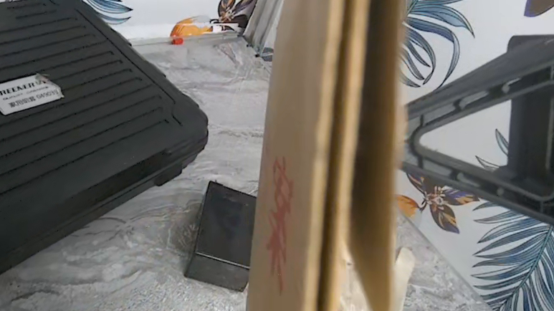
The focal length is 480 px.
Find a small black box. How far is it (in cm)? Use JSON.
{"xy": [219, 262], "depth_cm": 50.9}
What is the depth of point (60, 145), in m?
0.47
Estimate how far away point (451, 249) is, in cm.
78.9
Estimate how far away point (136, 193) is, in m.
0.54
